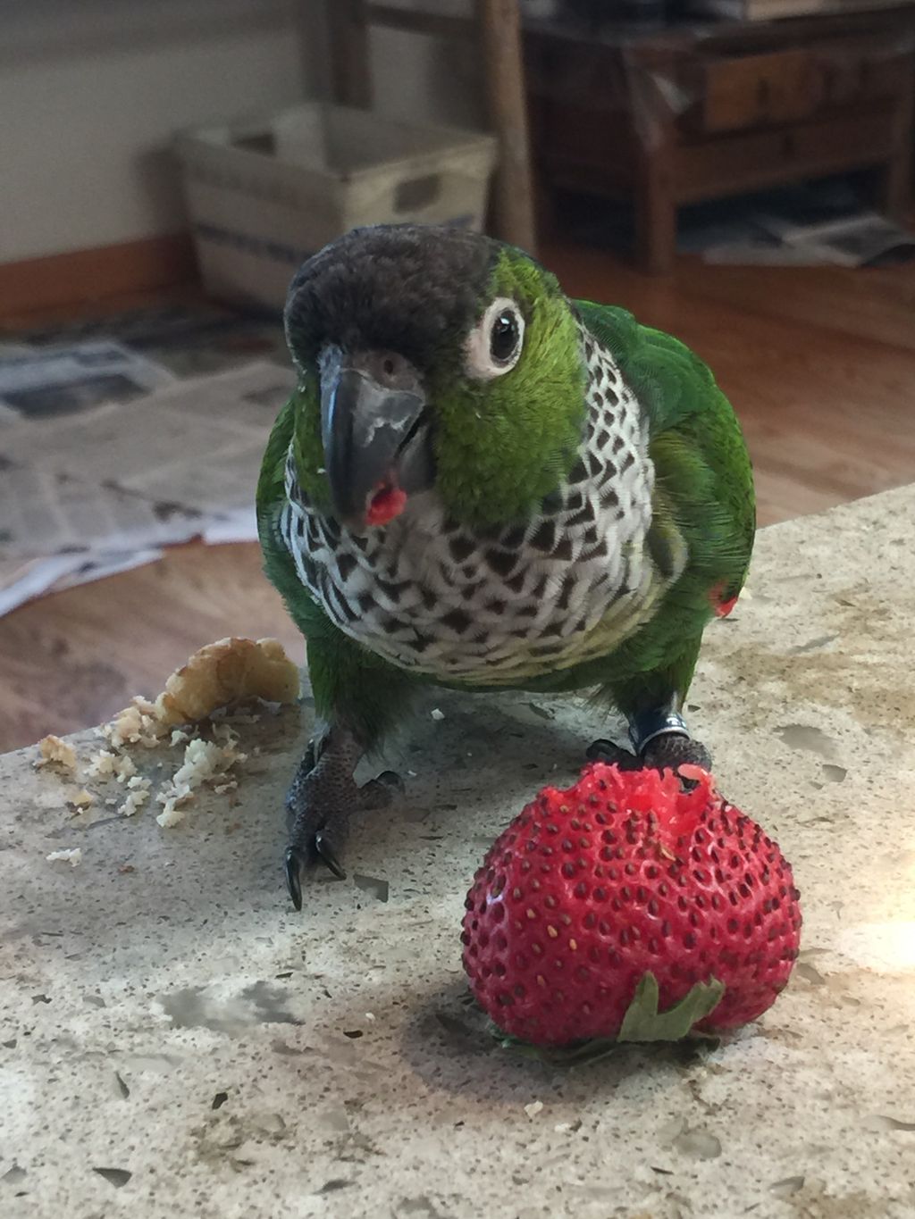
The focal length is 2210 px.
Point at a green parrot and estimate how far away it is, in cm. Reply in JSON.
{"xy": [487, 504], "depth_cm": 34.5}
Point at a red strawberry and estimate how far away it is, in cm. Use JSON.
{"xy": [627, 909], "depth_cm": 33.6}
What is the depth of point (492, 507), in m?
0.346
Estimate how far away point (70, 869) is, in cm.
40.8
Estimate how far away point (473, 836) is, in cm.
41.4
